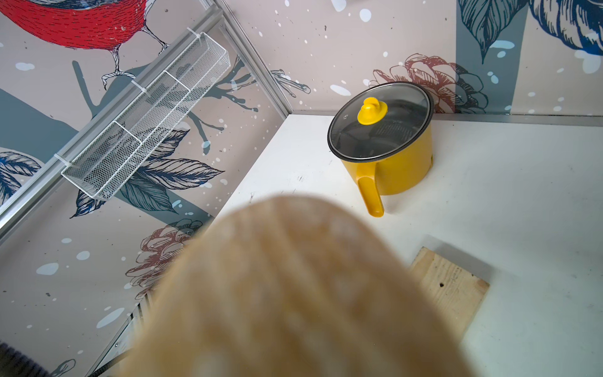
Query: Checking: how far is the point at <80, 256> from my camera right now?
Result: Around 21.3 inches.
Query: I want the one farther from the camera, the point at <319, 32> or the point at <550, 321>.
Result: The point at <319, 32>.
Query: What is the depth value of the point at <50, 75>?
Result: Around 17.4 inches.
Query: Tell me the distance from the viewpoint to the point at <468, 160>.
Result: Around 14.6 inches.
